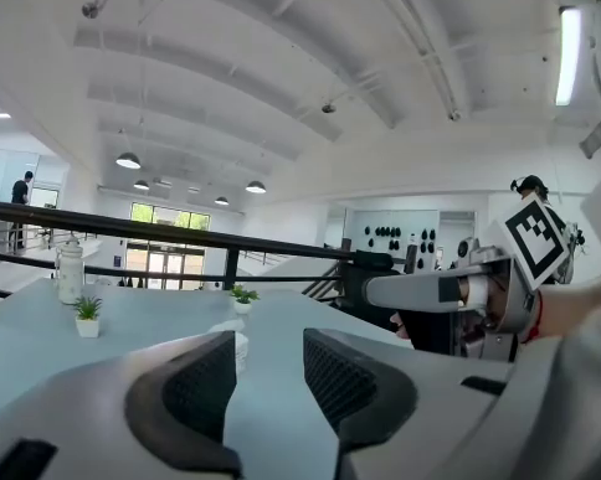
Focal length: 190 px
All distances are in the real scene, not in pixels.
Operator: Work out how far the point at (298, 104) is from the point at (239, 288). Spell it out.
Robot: four hundred five centimetres
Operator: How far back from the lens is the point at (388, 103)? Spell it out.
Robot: two hundred ninety-one centimetres
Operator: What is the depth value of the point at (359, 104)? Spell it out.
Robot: three hundred ten centimetres
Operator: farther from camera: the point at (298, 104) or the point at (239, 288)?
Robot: the point at (298, 104)
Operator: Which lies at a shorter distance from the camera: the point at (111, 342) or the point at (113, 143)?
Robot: the point at (111, 342)
